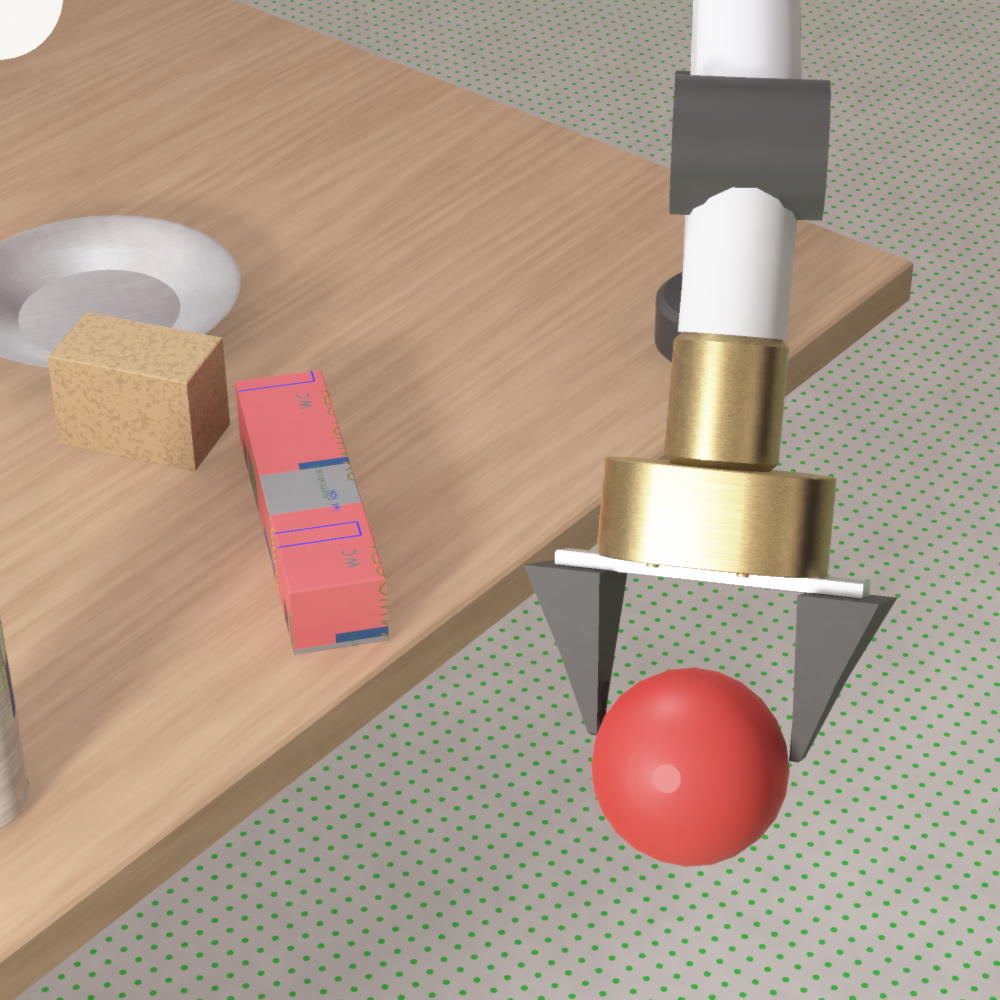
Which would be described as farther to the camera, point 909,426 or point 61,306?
point 909,426

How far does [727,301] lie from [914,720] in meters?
1.296

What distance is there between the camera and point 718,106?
2.938 feet

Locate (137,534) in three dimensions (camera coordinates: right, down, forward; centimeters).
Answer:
(-18.9, 1.8, 128.7)

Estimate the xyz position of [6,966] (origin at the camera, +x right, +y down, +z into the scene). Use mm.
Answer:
(-211, 199, 1058)

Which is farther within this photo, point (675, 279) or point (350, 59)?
point (350, 59)

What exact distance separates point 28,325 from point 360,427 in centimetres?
22.1

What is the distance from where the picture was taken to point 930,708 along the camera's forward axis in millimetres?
2153

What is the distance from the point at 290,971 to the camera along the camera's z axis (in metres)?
1.916

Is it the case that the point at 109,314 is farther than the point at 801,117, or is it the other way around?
the point at 109,314

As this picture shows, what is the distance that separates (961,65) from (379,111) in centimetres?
162.8

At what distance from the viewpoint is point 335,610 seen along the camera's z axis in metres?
1.198

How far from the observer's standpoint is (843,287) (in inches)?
58.04

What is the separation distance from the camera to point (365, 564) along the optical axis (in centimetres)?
120.2

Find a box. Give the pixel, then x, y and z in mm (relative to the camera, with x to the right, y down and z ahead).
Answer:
[140, 391], at (-190, -57, 1309)

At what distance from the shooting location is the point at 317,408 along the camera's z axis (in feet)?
4.290

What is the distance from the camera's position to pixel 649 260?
1.500 metres

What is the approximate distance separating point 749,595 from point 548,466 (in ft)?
3.192
